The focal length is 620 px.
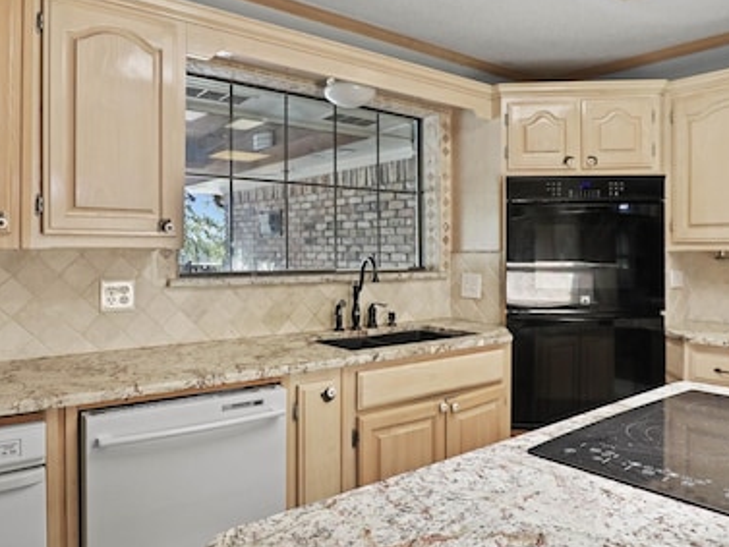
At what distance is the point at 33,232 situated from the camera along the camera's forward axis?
6.07 ft

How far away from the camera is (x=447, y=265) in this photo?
11.5ft

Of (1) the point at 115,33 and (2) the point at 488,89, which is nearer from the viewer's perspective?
(1) the point at 115,33

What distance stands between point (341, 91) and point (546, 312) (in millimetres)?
1538

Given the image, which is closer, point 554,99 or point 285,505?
point 285,505

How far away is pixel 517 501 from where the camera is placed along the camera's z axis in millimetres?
925

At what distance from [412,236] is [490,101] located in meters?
0.85

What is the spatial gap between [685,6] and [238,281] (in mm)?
2275

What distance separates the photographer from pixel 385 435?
243 centimetres

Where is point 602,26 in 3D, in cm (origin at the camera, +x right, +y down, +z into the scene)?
(112, -117, 288)

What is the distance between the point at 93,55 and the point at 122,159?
0.34 m

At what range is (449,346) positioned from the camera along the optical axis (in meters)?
2.64

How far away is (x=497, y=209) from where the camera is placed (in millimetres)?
3298

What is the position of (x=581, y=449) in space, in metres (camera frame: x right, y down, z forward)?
(0.40, 0.32, 1.15)

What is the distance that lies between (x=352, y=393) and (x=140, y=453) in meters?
0.81

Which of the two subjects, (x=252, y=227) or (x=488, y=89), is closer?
(x=252, y=227)

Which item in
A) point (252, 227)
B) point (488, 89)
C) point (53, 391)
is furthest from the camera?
point (488, 89)

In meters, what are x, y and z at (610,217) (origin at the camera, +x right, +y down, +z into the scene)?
(1.26, -0.29, 3.19)

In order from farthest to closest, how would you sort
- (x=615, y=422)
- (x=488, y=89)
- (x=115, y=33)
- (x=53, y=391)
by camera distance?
(x=488, y=89) → (x=115, y=33) → (x=53, y=391) → (x=615, y=422)

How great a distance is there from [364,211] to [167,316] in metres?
1.24

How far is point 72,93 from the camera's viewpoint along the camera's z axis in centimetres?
190

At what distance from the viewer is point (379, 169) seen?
3.35m

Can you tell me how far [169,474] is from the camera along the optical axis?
1.82m
